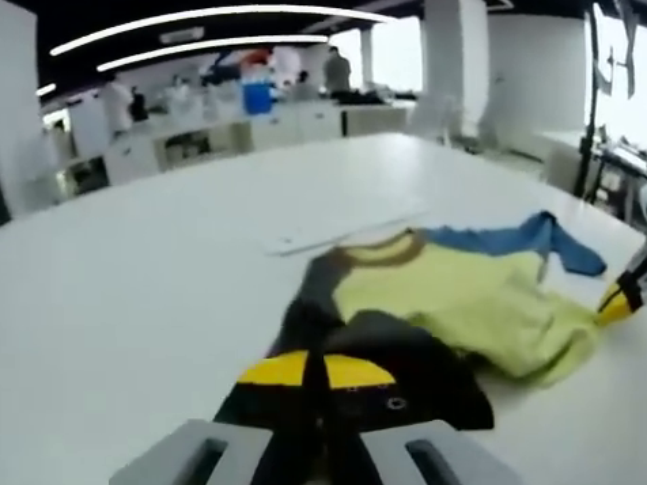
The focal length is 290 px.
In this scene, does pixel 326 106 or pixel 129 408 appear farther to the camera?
pixel 326 106

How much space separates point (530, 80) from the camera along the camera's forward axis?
10.362 ft

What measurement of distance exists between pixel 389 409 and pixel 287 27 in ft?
23.87

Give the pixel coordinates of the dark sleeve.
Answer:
(381, 332)

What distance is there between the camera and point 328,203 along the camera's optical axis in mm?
525

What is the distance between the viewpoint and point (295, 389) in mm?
83

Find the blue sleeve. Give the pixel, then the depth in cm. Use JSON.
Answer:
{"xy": [507, 239], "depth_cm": 38.7}

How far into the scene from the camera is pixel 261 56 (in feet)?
17.31

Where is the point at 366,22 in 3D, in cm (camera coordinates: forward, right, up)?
(492.2, 99.4, 478.1)

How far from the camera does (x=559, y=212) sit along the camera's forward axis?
46.8cm

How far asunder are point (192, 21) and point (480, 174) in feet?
19.74

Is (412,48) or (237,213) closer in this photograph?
(237,213)

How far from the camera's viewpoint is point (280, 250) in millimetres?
392

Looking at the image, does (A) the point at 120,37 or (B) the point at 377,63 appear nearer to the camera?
(A) the point at 120,37

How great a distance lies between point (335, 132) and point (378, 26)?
4444 millimetres

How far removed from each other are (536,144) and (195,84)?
6774 mm

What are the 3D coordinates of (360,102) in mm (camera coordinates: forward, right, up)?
(2636, 384, 1393)

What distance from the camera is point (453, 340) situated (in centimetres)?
19.6

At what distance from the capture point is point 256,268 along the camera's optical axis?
0.36 m
